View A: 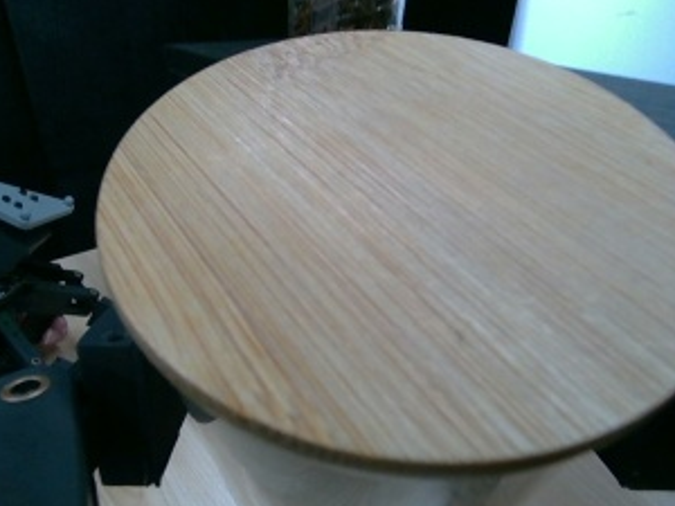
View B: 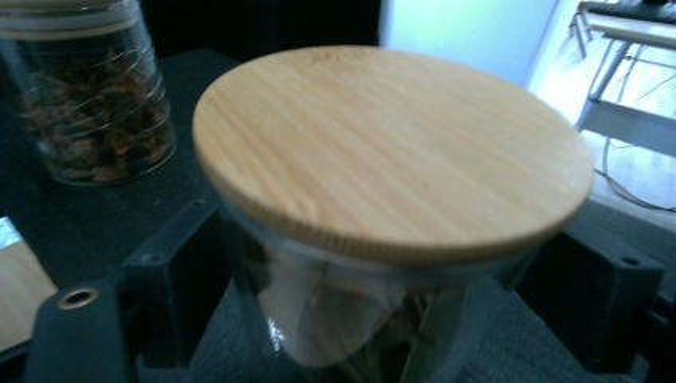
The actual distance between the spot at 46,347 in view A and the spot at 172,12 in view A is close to 107.2cm.
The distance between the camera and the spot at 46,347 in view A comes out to 33.4cm.
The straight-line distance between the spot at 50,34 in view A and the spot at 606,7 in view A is 155.2cm.
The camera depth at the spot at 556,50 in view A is 164.6cm.
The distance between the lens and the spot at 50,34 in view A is 101.9cm.
